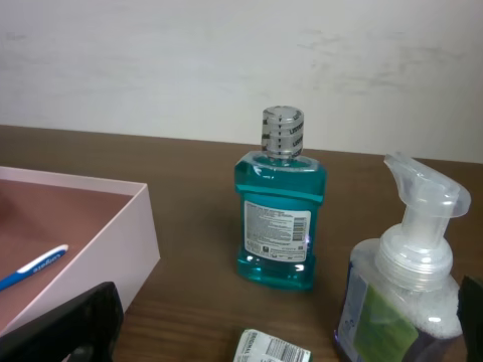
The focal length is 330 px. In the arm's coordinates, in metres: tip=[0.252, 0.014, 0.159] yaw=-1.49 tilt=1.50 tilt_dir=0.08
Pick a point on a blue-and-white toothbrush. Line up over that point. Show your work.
Blue-and-white toothbrush: pixel (46, 259)
Spot straight below the gripper: below the picture
Gap right in the picture ~ -0.229 m
Gap up in the picture ~ 0.183 m
Picture right, in the arm's axes = (cos(yaw), sin(yaw)) = (cos(-1.49), sin(-1.49)) = (0.081, -0.997)
Picture up, in the arm's axes = (-sin(yaw), cos(yaw)) = (0.997, 0.081)
Move = gap right * picture right + gap up * picture up = -0.229 * (0.081, -0.997) + 0.183 * (0.997, 0.081) = (0.164, 0.243) m
Goal = tip + move = (0.252, 0.014) + (0.164, 0.243) = (0.416, 0.257) m
Distance to move = sqrt(0.164**2 + 0.243**2) = 0.293 m
Lined up to begin with (within 0.02 m)? 0.293 >= 0.02, so no
